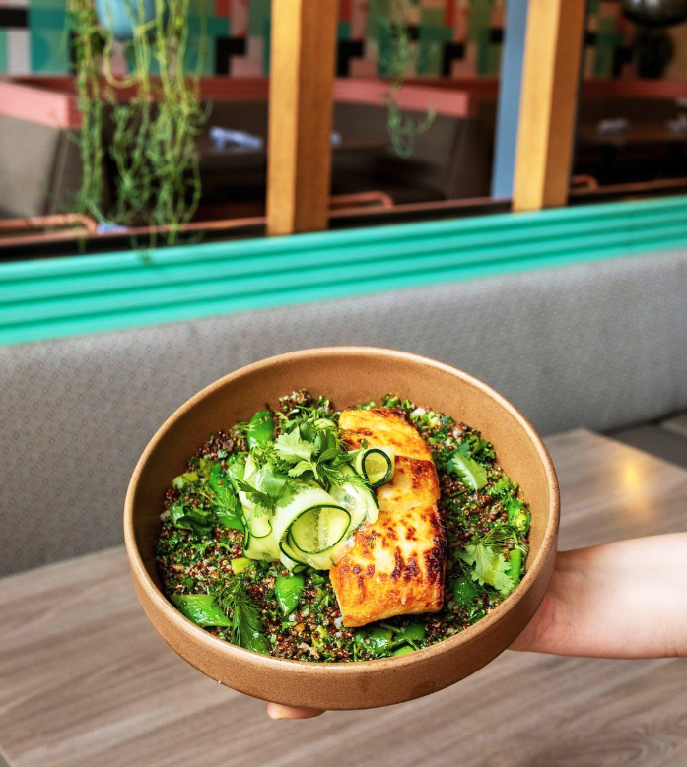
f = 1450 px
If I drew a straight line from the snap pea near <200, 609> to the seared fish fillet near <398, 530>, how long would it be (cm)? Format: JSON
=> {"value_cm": 10.8}
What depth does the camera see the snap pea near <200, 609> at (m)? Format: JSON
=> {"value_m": 0.727}
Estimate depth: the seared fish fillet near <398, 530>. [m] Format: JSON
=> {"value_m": 0.716}
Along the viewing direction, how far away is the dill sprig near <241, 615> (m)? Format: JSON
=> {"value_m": 0.716}
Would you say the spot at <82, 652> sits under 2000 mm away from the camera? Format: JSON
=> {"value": true}
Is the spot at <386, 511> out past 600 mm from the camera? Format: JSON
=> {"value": true}
